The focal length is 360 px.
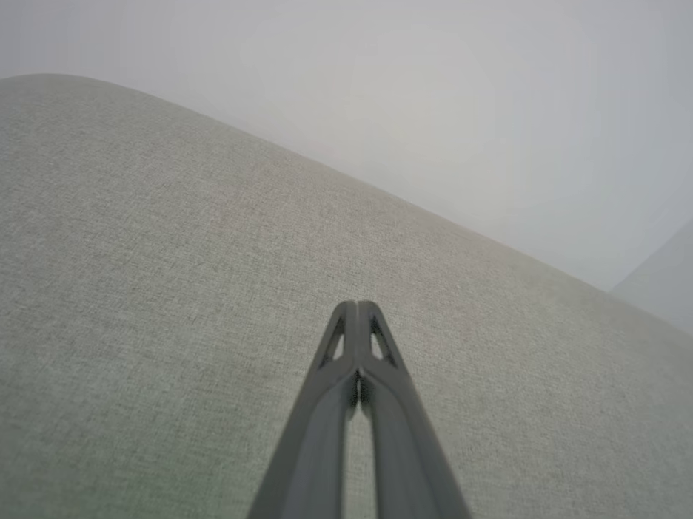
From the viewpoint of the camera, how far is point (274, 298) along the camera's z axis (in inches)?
8.97

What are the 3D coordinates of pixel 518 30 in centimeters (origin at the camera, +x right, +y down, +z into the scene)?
(22.8, -30.5, 46.1)

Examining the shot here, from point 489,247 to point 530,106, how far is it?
10.54 inches

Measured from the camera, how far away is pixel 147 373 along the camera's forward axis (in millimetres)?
172

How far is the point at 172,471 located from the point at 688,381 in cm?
49.3

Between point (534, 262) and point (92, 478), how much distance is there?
45.1 cm

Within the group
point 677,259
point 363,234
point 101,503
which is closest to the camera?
point 101,503

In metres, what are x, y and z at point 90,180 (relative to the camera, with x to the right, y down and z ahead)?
(-0.174, -0.054, 0.249)

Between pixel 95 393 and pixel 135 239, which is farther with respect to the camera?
pixel 135 239

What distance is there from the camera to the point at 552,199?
620mm

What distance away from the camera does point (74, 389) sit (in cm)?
15.7

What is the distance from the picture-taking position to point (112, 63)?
51.0cm

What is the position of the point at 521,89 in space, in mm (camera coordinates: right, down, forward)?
(253, -247, 509)

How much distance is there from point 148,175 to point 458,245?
11.31 inches

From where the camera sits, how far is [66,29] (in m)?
0.472

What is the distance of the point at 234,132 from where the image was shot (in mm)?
399

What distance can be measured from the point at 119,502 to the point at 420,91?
0.543m

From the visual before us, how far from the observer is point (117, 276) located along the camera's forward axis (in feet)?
0.657

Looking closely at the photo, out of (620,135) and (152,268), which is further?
(620,135)

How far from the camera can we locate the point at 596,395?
27.6 centimetres

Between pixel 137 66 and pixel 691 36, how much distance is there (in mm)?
771

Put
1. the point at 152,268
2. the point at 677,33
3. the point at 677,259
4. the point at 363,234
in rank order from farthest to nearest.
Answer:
the point at 677,259 → the point at 677,33 → the point at 363,234 → the point at 152,268

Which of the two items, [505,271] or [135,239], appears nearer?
[135,239]
